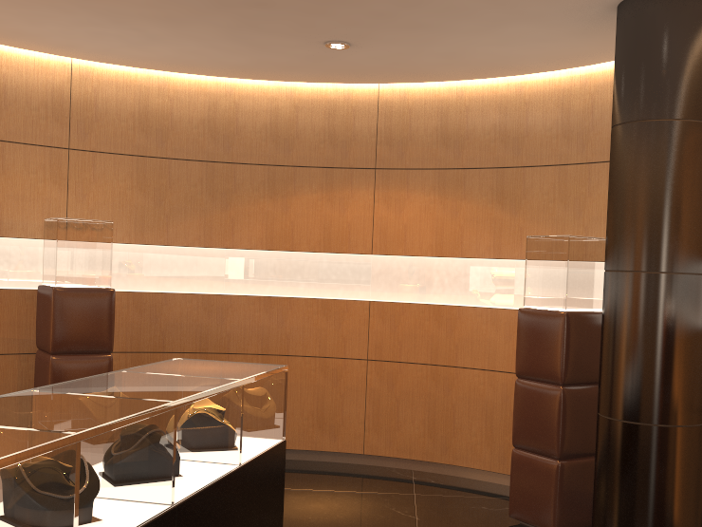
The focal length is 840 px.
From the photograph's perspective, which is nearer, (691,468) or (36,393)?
(36,393)

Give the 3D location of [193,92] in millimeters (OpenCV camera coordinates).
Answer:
(-1355, -1467, 7371)

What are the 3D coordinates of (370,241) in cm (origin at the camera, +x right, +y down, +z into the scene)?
(17, -19, 734)

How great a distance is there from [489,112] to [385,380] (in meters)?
2.43

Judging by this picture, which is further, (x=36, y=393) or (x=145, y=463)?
(x=36, y=393)

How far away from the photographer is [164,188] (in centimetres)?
731

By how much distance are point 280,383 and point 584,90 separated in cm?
366

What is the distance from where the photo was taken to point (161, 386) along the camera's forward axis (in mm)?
3329

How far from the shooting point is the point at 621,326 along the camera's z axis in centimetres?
465

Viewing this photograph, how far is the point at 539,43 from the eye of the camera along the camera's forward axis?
226 inches

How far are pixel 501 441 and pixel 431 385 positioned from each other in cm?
76

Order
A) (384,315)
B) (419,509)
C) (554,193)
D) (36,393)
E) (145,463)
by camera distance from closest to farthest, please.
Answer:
(145,463), (36,393), (419,509), (554,193), (384,315)

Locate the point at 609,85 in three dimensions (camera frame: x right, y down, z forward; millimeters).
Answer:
(1926, -1321, 6233)

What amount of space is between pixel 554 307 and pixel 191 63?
138 inches

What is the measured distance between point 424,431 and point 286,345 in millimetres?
1423

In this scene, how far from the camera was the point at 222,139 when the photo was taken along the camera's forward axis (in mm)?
7414

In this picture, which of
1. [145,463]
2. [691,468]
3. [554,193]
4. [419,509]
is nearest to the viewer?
[145,463]

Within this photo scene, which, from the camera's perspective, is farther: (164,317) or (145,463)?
(164,317)

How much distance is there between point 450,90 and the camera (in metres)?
7.12

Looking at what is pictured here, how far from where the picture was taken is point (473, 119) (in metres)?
7.01

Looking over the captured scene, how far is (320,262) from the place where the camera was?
7425mm

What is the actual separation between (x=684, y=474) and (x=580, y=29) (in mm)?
2817

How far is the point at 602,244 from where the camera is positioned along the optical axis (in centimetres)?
563
